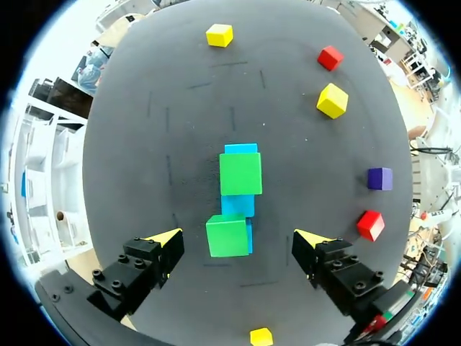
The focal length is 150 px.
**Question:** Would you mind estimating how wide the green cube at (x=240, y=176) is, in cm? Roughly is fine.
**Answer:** Approximately 3 cm

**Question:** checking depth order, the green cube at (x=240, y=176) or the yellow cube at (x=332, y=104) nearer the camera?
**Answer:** The green cube

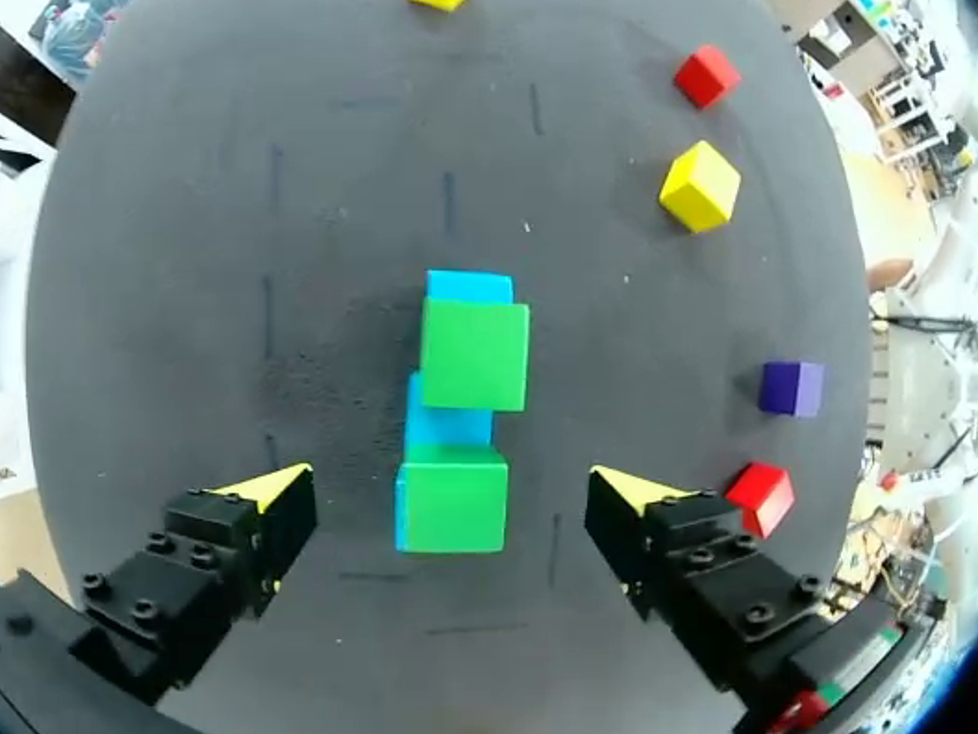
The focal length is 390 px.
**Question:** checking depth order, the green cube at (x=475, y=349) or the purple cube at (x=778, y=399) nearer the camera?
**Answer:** The green cube

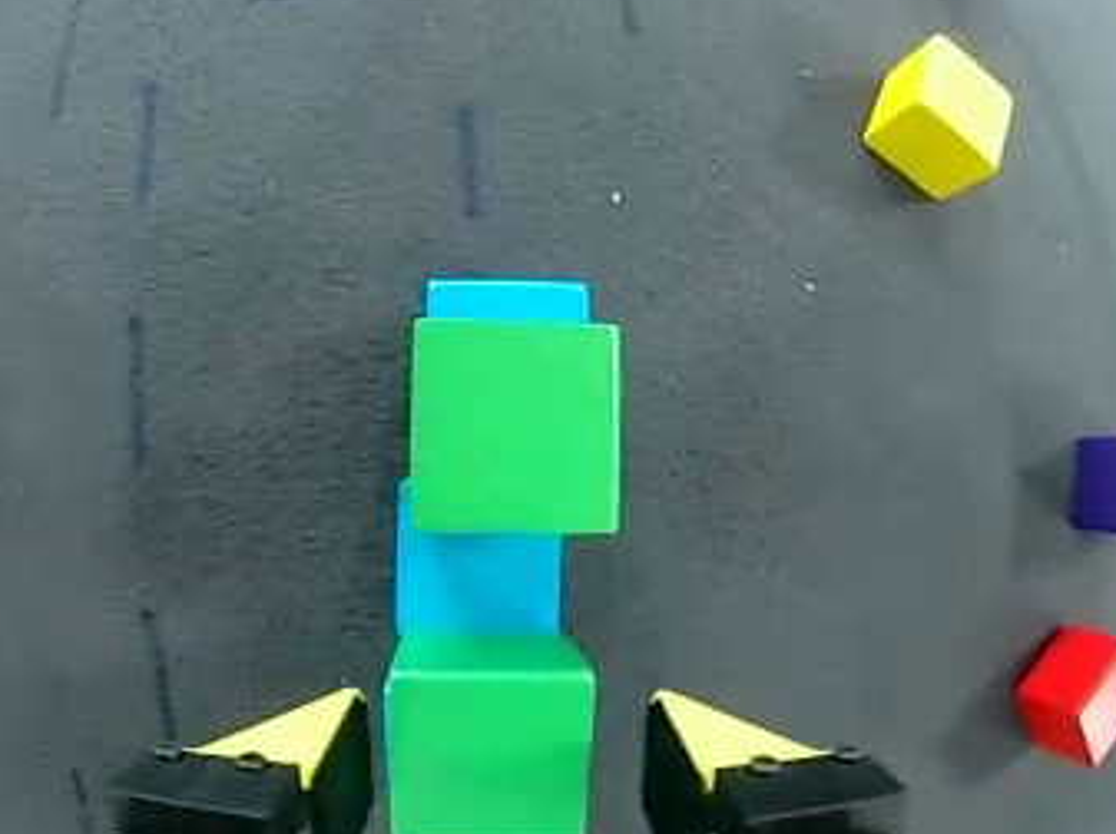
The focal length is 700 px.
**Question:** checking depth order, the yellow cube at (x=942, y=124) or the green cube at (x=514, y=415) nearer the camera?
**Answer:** The green cube

